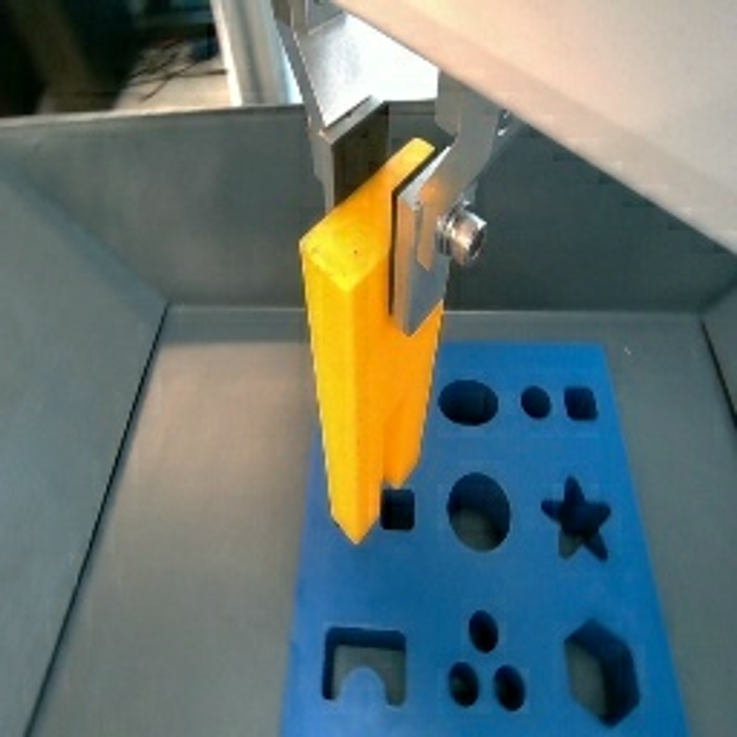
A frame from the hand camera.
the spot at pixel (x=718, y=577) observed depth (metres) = 0.324
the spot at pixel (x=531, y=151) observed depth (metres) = 0.367
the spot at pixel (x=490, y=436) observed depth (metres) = 0.332
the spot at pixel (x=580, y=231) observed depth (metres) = 0.396
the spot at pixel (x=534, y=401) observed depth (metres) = 0.356
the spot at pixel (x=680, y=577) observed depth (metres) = 0.325
